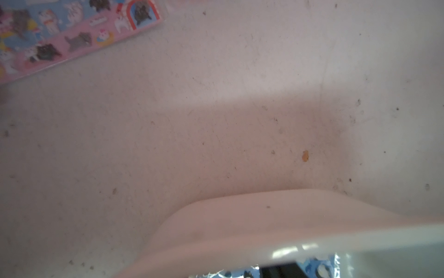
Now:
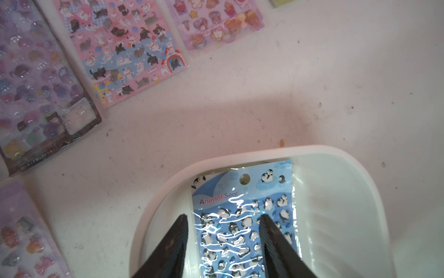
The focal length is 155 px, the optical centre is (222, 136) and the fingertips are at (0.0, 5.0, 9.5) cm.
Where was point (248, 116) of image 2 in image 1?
[260, 113]
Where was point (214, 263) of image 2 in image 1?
out of view
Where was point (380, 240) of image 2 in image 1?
out of view
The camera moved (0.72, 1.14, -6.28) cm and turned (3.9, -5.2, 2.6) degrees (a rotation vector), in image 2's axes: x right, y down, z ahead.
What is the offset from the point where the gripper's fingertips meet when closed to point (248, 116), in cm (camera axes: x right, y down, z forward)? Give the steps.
In image 1: (260, 113)
Lens distortion: small
With the camera's turn undone = (260, 113) rotated by (-3.9, 5.2, -2.6) degrees = (274, 121)
Parallax in x = 274 - 248 = 26 px
Pixels from centre = 274 - 222 = 52 px
Depth = (focal length · move right - pixels from centre · move ahead) / parallax = (155 · 0.72 - 52 · (-6.28)) / 26 = (111.6 - (-326.56)) / 26 = 438.16 / 26 = 16.9 cm
Right of the camera = (x - centre x) · depth / focal length = (248 - 222) · 16.9 / 155 = 2.8 cm
Down from the camera = (y - centre y) · depth / focal length = (116 - 136) · 16.9 / 155 = -2.2 cm
Offset = (right, down, depth) - fingertips = (2.8, -2.2, 16.9) - (0.0, 5.0, 9.5) = (2.8, -7.2, 7.4) cm
Between the fingers? no
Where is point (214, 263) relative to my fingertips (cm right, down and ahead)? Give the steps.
In image 1: out of view, so can't triangulate
Depth by eye ≈ 14.2 cm
Right of the camera ≈ -0.7 cm
Down from the camera ≈ 10.9 cm
Offset = (right, down, depth) - fingertips = (-0.7, 10.9, 14.2) - (0.0, 5.0, 9.5) = (-0.7, 5.9, 4.7) cm
Between the fingers? no
